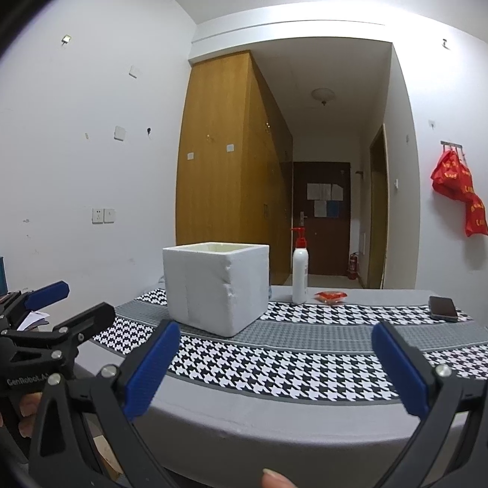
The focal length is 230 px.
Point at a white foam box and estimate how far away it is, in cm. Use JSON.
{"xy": [217, 283], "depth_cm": 39.8}
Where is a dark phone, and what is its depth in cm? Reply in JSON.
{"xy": [442, 309], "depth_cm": 46.7}
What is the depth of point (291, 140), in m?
3.812
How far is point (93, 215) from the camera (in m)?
0.973
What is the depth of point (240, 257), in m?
0.422
